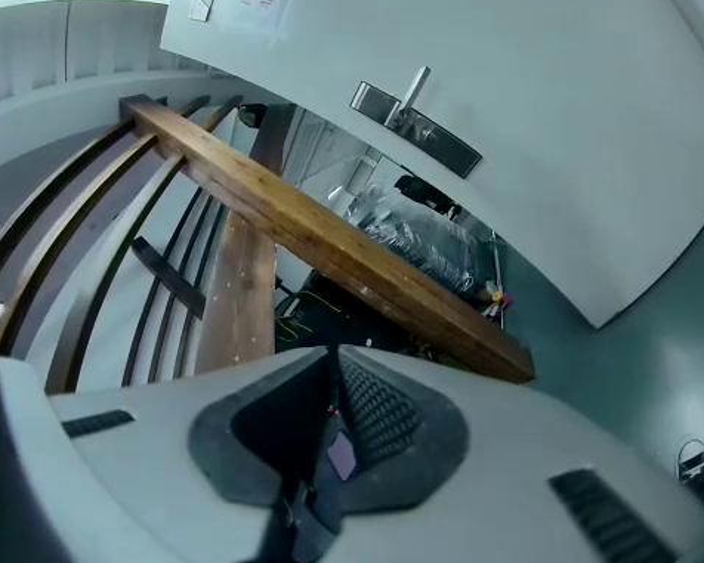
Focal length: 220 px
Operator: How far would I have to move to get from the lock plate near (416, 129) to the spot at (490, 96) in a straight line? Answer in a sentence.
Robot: The spot at (490, 96) lies at a distance from the lock plate near (416, 129) of about 7.5 inches.
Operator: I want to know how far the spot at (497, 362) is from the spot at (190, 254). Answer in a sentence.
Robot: The vector from the spot at (497, 362) to the spot at (190, 254) has a length of 99.1 inches.
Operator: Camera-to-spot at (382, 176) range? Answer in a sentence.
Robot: Seen from the camera, the spot at (382, 176) lies at a depth of 180.0 inches.
